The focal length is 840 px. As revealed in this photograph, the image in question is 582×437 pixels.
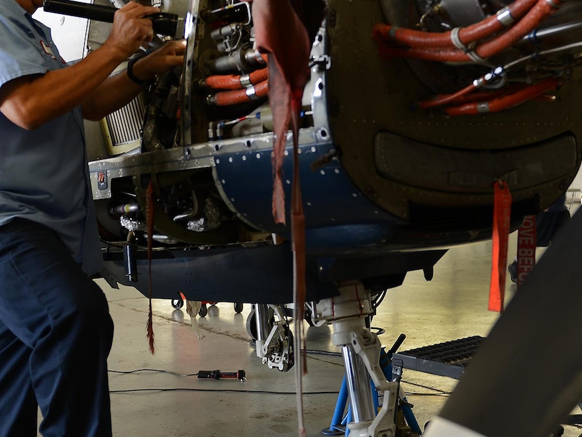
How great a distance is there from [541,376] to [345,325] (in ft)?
6.29

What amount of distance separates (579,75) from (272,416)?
3.20m

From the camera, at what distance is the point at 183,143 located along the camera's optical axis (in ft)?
8.56

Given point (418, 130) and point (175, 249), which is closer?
point (418, 130)

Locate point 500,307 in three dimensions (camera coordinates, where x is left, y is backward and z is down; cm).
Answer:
(-47, -186, 20)

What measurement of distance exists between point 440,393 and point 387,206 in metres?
3.65

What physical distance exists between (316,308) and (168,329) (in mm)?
5718

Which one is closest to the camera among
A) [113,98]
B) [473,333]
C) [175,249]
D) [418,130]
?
[418,130]

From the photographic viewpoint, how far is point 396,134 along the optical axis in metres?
2.22

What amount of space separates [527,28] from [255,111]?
100 cm

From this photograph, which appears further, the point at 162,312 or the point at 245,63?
the point at 162,312

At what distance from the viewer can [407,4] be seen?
2.20m

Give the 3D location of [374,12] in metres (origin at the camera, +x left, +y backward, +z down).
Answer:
(-0.22, -2.17, -0.53)

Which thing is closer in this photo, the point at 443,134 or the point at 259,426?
the point at 443,134

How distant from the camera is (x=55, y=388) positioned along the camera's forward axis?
7.03 feet

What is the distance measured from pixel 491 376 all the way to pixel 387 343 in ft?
19.1

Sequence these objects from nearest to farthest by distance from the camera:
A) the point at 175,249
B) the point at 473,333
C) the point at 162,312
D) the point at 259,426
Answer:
1. the point at 175,249
2. the point at 259,426
3. the point at 473,333
4. the point at 162,312

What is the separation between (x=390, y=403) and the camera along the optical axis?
2.73m

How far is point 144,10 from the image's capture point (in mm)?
2504

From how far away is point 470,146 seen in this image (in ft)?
7.75

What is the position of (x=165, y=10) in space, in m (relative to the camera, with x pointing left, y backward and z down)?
(0.45, -3.07, -0.75)

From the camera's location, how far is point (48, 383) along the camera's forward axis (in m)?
2.16

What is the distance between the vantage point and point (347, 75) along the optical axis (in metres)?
2.13
